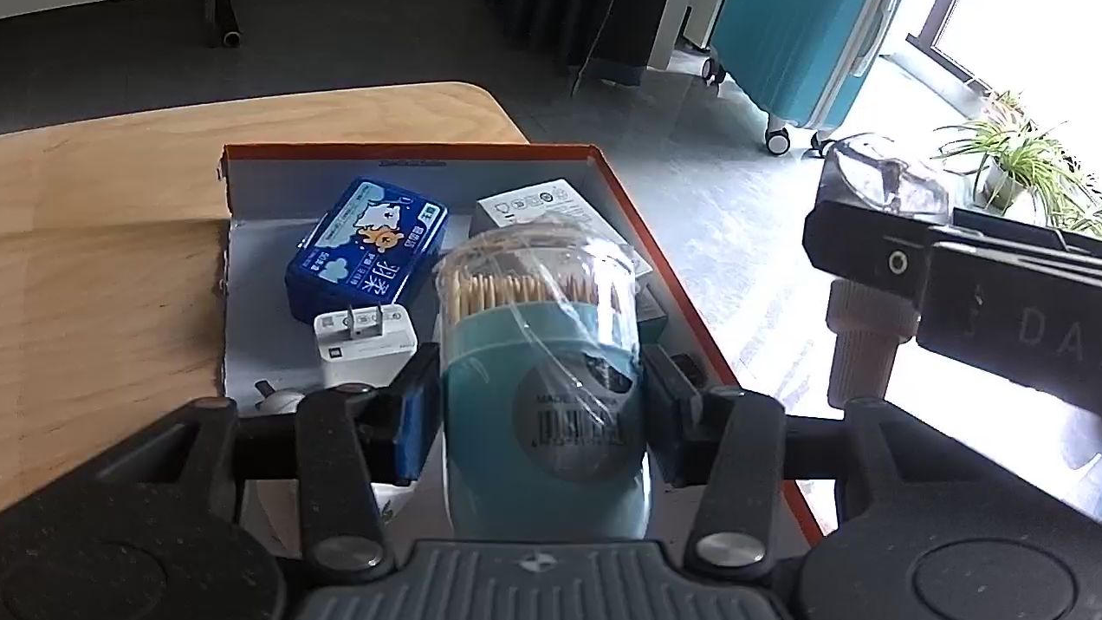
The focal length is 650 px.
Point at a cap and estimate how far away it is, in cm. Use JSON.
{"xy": [866, 341], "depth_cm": 15.2}
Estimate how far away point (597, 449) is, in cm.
11.4
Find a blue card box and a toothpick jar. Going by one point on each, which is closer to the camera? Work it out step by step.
Blue card box: pixel (368, 258), depth ≈ 30.6 cm
Toothpick jar: pixel (541, 384), depth ≈ 11.6 cm
Compare the depths: 11.6 < 30.6
Closer to the camera: toothpick jar
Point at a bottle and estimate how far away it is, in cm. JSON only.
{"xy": [884, 180], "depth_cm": 15.6}
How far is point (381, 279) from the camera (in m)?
0.297
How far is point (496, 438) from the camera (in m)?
0.116
